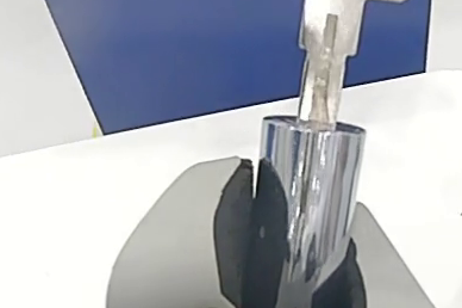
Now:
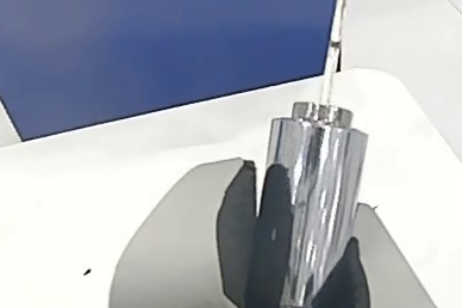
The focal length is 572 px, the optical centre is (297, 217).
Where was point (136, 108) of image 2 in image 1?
[216, 105]
